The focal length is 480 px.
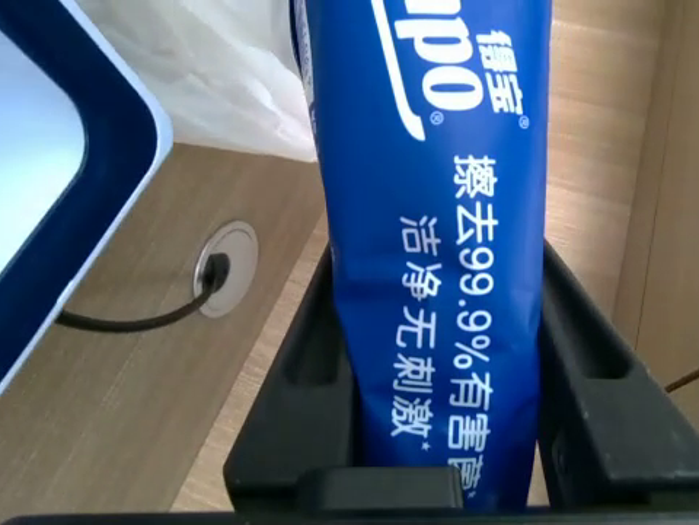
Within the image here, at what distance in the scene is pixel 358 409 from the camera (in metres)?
0.083

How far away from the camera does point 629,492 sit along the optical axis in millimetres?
62

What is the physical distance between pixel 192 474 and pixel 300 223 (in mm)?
187

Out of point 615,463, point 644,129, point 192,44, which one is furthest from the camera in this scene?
point 644,129

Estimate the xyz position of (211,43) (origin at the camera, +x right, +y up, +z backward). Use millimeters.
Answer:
(-49, 80, -178)

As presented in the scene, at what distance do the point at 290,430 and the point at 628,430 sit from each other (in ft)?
0.170

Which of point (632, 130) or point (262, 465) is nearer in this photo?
point (262, 465)

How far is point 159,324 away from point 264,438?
0.644ft

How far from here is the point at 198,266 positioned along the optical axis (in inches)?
10.78

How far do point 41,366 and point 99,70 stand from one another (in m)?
0.138

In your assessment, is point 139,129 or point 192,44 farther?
point 192,44

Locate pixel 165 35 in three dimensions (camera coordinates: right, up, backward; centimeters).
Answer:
(-6.5, 8.0, -17.5)

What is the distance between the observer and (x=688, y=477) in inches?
2.41

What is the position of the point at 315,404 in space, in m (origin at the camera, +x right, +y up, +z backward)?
(-0.005, -0.023, -0.079)

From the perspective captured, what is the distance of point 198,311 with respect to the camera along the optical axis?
286 mm

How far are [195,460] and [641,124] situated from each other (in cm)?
45.3

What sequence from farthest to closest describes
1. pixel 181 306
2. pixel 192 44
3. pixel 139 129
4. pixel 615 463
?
1. pixel 181 306
2. pixel 192 44
3. pixel 139 129
4. pixel 615 463

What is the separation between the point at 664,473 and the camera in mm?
62

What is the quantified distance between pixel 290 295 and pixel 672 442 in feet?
1.050

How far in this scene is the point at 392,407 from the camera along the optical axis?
79 mm

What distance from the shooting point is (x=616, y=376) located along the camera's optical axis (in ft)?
0.263

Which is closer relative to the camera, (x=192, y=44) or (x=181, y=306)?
(x=192, y=44)

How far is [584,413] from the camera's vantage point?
0.237 ft
